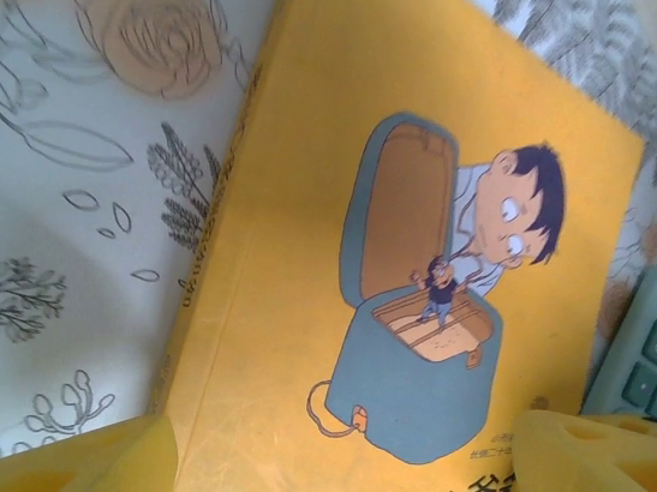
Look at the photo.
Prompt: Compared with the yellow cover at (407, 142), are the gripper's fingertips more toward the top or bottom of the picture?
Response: bottom

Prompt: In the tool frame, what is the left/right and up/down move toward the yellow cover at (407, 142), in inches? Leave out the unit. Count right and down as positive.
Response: [0.7, -1.8]

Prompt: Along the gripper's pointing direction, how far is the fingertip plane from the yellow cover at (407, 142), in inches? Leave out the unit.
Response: 2.3

